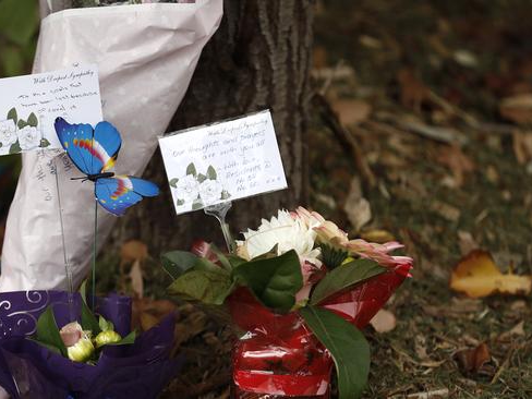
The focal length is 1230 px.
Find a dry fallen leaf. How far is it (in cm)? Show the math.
Pixel: (486, 277)
Edges: (452, 270), (531, 286)
Apparent span = sqrt((531 - 452)**2 + (286 - 270)**2) = 81 px
True span ~ 7.8 cm
Depth = focal length * true span / apparent span = 1230 * 7.8 / 81 = 118.4 cm
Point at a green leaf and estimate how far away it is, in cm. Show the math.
Pixel: (345, 278)
Edges: (310, 297), (376, 263)
Apparent span = sqrt((376 - 310)**2 + (297 - 263)**2) = 74 px
True span ~ 5.5 cm
Depth = focal length * true span / apparent span = 1230 * 5.5 / 74 = 91.4 cm
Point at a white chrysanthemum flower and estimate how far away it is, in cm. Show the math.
Pixel: (282, 237)
Edges: (238, 242), (316, 234)
Apparent span = sqrt((316 - 238)**2 + (242 - 234)**2) = 78 px
True span ~ 6.0 cm
Depth = focal length * true span / apparent span = 1230 * 6.0 / 78 = 94.6 cm
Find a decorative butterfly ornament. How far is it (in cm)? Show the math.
Pixel: (103, 164)
Edges: (60, 117), (134, 203)
Apparent span = sqrt((134 - 60)**2 + (203 - 117)**2) = 113 px
True span ~ 9.1 cm
Depth = focal length * true span / apparent span = 1230 * 9.1 / 113 = 99.1 cm
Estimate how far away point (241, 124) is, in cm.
98.2
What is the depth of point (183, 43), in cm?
99.3
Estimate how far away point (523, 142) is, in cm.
151.1
